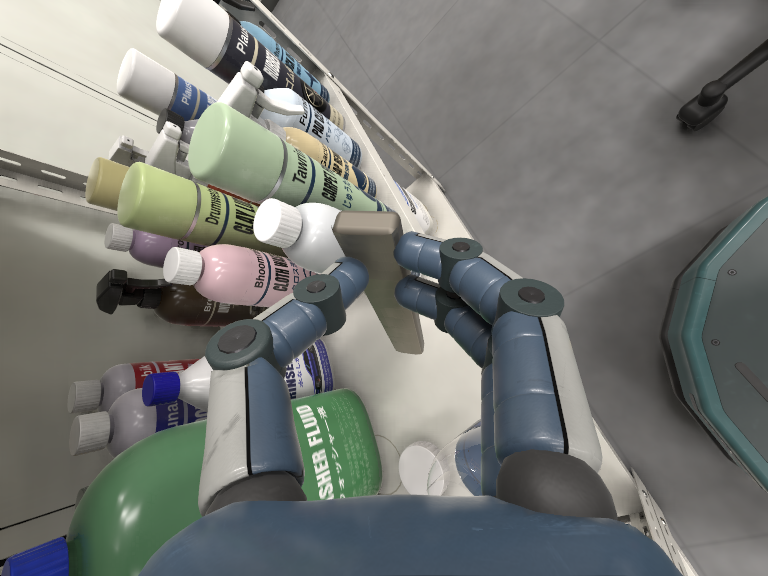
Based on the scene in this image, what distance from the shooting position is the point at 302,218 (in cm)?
22.4

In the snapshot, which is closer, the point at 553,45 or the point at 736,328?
the point at 736,328

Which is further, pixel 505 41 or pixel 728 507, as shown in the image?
pixel 505 41

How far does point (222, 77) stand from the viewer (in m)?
0.343

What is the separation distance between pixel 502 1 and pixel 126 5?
4.316 ft

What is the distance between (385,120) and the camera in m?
1.110

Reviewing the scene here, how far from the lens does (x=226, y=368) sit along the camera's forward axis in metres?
0.075

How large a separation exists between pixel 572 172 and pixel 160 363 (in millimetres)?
930

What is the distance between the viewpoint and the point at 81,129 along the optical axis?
25.99 inches

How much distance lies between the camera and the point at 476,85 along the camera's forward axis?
0.916 meters

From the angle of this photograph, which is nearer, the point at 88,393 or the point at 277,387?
the point at 277,387

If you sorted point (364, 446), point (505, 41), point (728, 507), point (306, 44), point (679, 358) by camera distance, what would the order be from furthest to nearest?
1. point (306, 44)
2. point (505, 41)
3. point (728, 507)
4. point (679, 358)
5. point (364, 446)

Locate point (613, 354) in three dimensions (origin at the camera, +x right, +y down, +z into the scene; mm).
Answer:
(502, 145, 649)

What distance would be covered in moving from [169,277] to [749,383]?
68.4 centimetres

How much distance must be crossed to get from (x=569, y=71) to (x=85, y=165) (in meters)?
1.157

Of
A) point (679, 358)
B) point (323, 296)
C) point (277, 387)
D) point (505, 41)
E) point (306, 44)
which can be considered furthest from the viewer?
point (306, 44)

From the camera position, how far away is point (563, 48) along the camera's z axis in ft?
2.580

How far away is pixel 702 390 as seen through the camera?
40.3 centimetres

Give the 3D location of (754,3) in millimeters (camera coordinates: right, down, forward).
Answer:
(741, -569, 593)

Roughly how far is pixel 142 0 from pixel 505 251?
1707mm

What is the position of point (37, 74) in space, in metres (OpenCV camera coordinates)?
(-0.764, -0.471, 0.655)

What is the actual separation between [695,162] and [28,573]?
1.029 m

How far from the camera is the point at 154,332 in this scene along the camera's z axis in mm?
541
